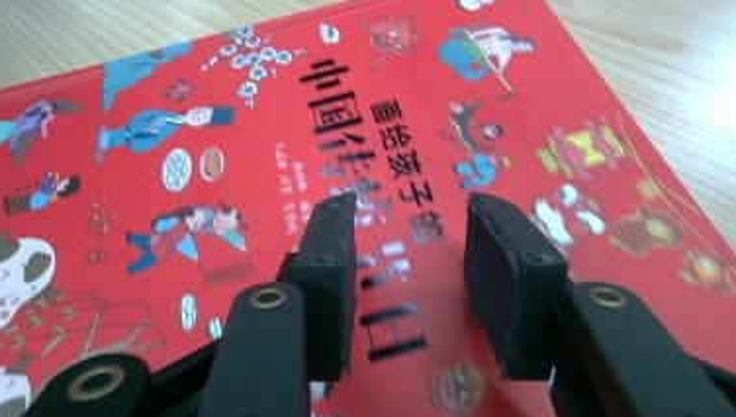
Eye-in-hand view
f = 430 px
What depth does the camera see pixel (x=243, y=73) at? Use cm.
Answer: 16.1 centimeters
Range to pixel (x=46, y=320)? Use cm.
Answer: 12.1 centimeters
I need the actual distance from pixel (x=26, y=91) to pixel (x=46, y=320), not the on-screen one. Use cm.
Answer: 10.4 centimeters
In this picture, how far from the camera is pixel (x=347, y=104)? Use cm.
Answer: 14.7 centimeters
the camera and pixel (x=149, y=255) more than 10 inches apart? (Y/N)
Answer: N
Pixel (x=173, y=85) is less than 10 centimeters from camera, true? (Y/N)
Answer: N
